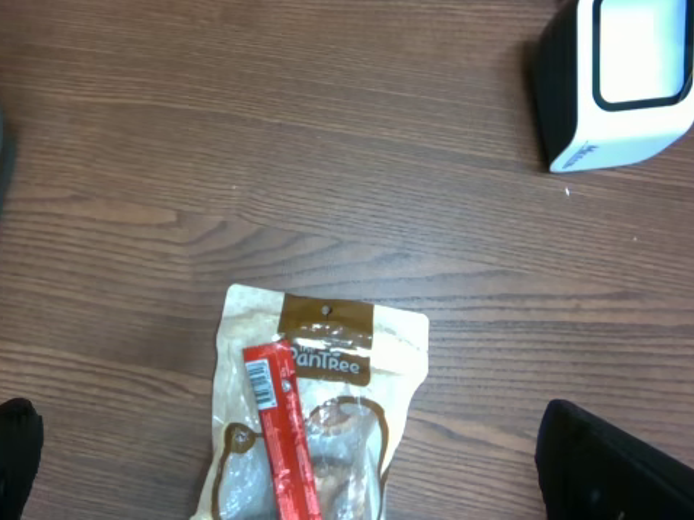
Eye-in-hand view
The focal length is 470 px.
What is the fingertip distance to the white barcode label @ 259,382? Answer: Close to 23.6 centimetres.
